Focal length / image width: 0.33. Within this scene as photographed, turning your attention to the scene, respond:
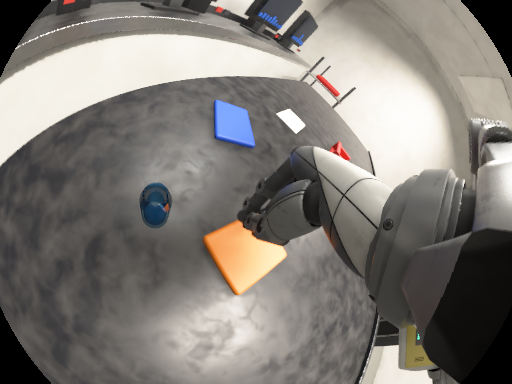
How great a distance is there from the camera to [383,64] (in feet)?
6.24

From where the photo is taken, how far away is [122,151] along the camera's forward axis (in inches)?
7.49

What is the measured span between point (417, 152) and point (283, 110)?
12.784 ft

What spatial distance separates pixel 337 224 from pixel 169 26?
89.2 cm

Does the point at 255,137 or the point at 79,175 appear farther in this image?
the point at 255,137

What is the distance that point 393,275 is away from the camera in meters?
0.03

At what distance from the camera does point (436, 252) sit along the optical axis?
0.041ft

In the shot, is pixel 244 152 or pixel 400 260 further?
pixel 244 152

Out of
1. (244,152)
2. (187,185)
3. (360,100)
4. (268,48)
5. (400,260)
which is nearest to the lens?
(400,260)

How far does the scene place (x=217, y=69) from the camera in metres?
0.98

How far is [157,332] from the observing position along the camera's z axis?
0.391ft

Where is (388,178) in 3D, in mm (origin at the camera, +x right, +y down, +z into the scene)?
(3089, -315, 3088)

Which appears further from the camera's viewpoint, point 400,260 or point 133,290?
point 133,290

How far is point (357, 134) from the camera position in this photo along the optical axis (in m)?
3.02

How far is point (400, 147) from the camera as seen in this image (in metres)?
2.60

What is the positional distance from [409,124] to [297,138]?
3.67 meters

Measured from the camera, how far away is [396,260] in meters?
0.03

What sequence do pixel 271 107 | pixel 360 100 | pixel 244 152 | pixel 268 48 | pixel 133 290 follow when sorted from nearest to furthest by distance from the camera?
pixel 133 290, pixel 244 152, pixel 271 107, pixel 268 48, pixel 360 100

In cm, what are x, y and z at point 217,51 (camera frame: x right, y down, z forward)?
(-24.8, -90.5, 80.5)

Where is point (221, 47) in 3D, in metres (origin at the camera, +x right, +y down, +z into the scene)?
(-0.222, -0.929, 0.791)

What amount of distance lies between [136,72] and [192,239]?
0.85 meters

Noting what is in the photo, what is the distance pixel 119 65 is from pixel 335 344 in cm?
115.8

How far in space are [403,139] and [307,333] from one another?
400.0cm
